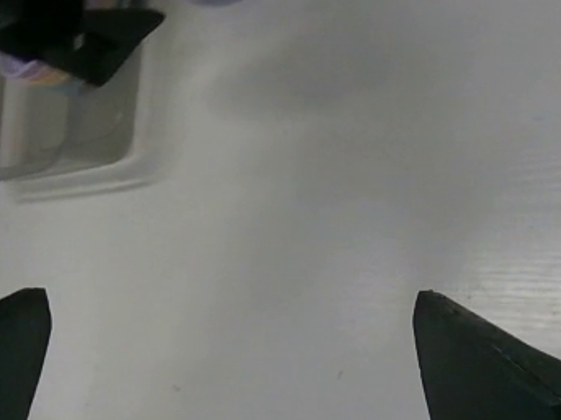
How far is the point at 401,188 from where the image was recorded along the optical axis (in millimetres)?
400

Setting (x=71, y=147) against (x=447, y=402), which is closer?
(x=447, y=402)

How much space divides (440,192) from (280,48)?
0.185m

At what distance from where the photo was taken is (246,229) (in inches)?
19.12

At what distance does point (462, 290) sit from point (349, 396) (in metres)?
0.101

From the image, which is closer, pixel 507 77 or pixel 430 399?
pixel 430 399

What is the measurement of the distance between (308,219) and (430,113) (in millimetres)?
110

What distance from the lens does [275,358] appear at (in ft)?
1.465

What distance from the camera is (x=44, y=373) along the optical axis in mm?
652

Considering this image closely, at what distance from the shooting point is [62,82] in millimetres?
659

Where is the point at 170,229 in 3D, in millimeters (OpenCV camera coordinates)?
(-94, 17, 547)

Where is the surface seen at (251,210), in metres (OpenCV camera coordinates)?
(-0.023, 0.000, 0.486)

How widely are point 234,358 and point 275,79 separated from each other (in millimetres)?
212

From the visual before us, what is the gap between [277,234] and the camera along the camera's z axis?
46.4 centimetres

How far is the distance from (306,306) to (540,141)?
7.13 inches

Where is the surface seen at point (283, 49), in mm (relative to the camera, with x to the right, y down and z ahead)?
(2, -121, 490)

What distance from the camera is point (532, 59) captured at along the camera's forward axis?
35.8 centimetres

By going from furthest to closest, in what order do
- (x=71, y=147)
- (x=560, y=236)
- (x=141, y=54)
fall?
(x=141, y=54)
(x=71, y=147)
(x=560, y=236)

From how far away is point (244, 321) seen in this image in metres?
0.472

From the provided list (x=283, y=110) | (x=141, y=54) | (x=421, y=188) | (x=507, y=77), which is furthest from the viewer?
(x=141, y=54)

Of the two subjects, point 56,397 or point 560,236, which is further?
point 56,397

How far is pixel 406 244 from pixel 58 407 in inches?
16.40

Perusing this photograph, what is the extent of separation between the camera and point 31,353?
0.442 ft
